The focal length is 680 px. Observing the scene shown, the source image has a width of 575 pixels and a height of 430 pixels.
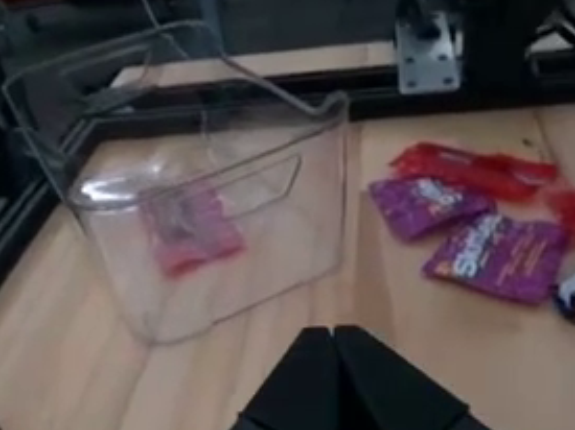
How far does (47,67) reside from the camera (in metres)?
0.538

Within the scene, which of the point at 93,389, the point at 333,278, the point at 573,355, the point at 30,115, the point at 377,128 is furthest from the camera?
the point at 377,128

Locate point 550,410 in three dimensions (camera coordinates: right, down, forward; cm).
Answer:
(12.4, 9.3, 32.1)

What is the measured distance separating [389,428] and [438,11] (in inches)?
25.65

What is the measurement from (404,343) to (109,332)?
17.7 cm

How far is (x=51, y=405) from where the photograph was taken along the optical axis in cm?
36.4

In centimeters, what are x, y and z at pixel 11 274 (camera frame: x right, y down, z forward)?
(-19.8, 4.3, 47.6)

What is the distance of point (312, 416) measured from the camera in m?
0.074

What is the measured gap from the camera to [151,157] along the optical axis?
23.38 inches

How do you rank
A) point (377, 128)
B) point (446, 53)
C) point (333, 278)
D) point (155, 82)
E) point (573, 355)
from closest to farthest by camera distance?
point (573, 355) < point (333, 278) < point (377, 128) < point (446, 53) < point (155, 82)

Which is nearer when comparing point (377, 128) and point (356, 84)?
point (377, 128)

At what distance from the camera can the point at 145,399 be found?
359 millimetres

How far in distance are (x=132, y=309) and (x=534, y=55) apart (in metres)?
0.422

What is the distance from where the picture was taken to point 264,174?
1.203 feet

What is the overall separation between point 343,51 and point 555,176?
1.046ft

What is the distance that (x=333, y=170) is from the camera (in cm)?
39.5

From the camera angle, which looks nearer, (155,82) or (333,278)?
(333,278)

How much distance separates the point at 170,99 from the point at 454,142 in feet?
0.908

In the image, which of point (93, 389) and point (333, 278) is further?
point (333, 278)

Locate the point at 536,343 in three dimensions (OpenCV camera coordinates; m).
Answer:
(0.130, 0.067, 0.356)

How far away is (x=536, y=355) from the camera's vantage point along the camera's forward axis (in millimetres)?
349

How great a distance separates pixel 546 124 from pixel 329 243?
0.775ft

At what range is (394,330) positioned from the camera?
1.243 feet
